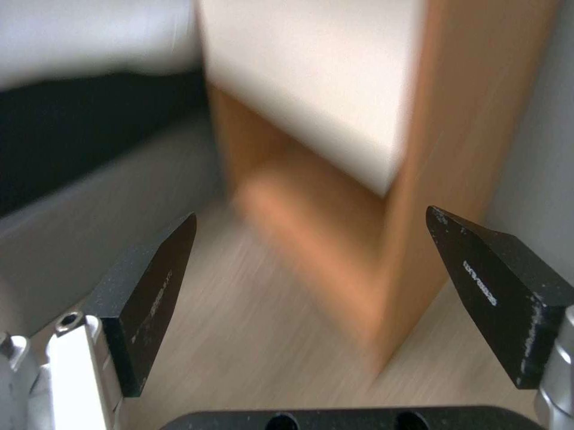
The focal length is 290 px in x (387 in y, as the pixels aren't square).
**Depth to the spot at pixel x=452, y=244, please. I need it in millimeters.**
roughly 110 millimeters

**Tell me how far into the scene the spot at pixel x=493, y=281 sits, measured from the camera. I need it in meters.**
roughly 0.089 meters

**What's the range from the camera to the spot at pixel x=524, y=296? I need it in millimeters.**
roughly 78 millimeters

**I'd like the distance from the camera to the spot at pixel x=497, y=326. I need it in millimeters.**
roughly 88 millimeters

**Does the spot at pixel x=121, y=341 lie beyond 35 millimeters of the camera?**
yep

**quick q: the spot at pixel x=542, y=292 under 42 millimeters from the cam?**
nope

